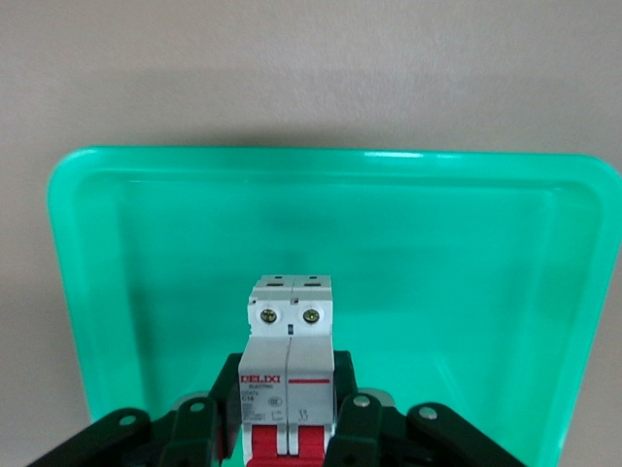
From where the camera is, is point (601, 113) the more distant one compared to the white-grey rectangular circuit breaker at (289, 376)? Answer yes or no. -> Yes
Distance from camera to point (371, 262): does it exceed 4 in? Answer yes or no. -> Yes
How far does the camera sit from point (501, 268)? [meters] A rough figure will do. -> 0.25 m
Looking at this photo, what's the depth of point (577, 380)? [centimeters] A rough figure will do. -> 25 cm
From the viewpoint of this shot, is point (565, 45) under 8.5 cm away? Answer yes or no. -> No
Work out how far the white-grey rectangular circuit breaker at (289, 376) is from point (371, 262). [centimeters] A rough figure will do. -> 13 cm
